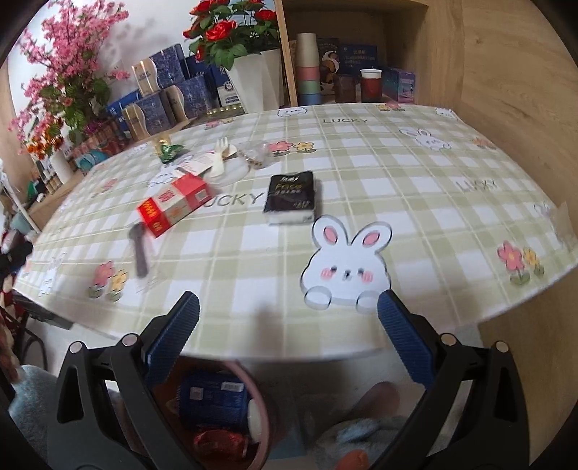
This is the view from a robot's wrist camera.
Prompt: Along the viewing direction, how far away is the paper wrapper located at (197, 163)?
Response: 12.3 in

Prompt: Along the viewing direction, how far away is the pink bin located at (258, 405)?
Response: 8.7 in

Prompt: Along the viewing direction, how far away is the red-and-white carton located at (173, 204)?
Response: 9.0 in

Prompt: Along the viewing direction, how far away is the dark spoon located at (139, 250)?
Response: 8.6 in

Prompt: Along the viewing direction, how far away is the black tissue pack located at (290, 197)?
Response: 8.5 in

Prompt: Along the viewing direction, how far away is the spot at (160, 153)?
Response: 15.5 in

